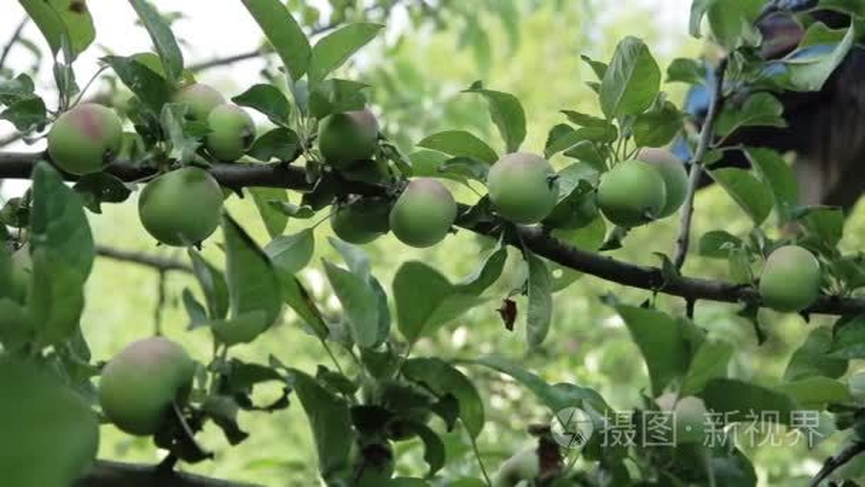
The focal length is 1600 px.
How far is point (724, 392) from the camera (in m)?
0.690
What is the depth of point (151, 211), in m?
0.727
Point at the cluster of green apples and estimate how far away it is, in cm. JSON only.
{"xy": [643, 188], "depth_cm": 79.9}
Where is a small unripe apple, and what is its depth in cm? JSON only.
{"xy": [145, 385], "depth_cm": 62.8}
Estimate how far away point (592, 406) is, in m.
0.738
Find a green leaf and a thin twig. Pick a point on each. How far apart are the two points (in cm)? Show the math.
Green leaf: at (545, 389), depth ≈ 72.1 cm
Thin twig: at (699, 165), depth ≈ 98.2 cm
Offset across the image ≈ 16.0 cm
Depth offset = 98.2 - 72.1 = 26.1 cm
Distance = sqrt(offset across the image^2 + depth offset^2) = sqrt(16.0^2 + 26.1^2) = 30.6 cm
